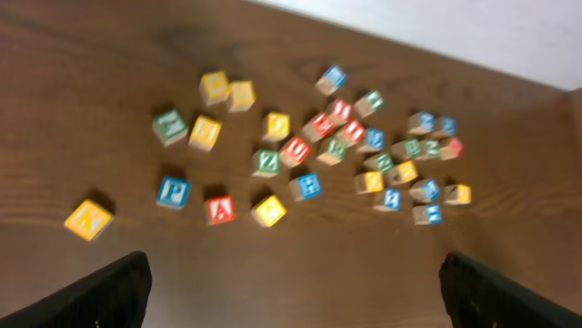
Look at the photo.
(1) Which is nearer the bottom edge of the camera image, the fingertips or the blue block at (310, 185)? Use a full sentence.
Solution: The fingertips are closer to the bottom edge than the blue block at (310, 185).
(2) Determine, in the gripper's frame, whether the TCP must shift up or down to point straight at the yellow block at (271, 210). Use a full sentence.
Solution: In gripper coordinates, the vertical direction toward the yellow block at (271, 210) is down.
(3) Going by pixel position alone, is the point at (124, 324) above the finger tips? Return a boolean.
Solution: False.
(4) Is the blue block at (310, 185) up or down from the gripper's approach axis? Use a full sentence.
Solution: In the gripper's own frame, pointing straight at the blue block at (310, 185) requires the gripper to move down.
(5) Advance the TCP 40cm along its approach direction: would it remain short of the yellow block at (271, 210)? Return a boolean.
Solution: False
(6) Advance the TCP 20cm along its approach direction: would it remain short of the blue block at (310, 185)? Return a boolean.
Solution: True
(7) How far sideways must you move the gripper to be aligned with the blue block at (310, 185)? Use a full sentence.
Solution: For the fingers to line up with the blue block at (310, 185), the hand should shift 2.4cm to the right.
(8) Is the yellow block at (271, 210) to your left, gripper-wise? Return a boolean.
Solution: True
